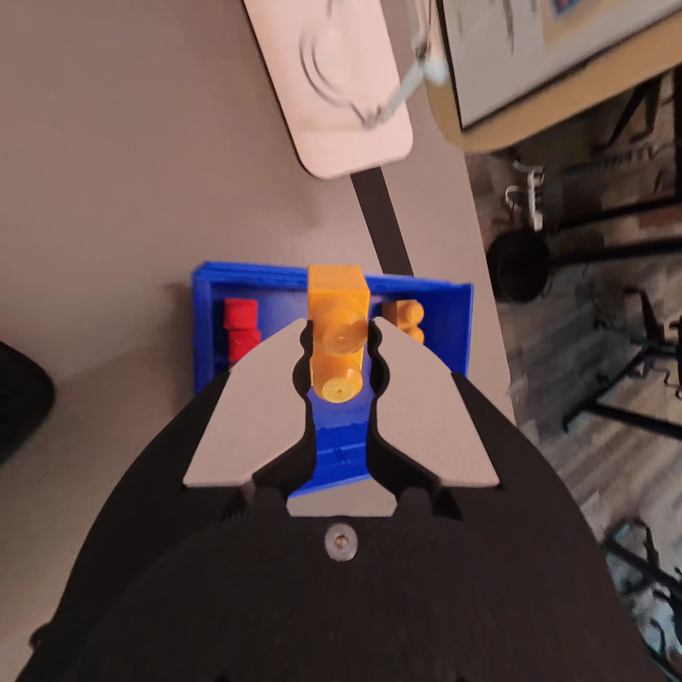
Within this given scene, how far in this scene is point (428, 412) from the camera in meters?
0.079

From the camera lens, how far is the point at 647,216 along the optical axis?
182.3cm

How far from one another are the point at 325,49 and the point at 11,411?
477 millimetres

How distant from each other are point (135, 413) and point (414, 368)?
1.064 ft

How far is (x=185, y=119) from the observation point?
0.289 meters

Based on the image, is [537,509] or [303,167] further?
[303,167]

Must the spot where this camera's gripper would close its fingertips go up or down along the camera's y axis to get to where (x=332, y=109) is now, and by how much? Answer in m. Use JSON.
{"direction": "up", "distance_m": 0.266}

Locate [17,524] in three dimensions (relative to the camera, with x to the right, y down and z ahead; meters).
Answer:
(-0.310, 0.176, 0.274)

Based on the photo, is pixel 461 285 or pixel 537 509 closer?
pixel 537 509

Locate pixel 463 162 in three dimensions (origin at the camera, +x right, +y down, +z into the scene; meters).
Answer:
(0.184, -0.267, 0.428)

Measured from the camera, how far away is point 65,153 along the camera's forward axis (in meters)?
0.257

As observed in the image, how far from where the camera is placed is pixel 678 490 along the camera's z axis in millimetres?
2714

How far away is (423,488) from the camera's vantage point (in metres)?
0.063

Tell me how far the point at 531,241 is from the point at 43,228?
5.619 ft

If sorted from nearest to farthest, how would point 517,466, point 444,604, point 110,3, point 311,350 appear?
point 444,604 → point 517,466 → point 311,350 → point 110,3

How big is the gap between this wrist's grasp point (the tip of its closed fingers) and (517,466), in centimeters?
9.6

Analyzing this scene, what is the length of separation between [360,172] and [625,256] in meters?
1.235

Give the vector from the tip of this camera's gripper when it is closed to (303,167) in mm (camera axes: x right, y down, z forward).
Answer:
(-44, -197, 195)

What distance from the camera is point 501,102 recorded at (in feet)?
0.625

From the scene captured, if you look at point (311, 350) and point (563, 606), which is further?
point (311, 350)

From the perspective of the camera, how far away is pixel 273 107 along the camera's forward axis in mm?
319

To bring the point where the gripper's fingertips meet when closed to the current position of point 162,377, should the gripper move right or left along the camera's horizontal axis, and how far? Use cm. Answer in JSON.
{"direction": "left", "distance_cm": 19.2}

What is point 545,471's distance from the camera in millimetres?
65

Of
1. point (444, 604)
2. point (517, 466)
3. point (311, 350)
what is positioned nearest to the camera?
point (444, 604)

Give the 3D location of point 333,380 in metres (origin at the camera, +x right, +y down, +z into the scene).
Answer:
(-0.004, 0.020, 0.146)

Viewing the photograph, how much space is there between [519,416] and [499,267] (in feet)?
2.938

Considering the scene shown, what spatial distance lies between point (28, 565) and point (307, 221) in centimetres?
45.8
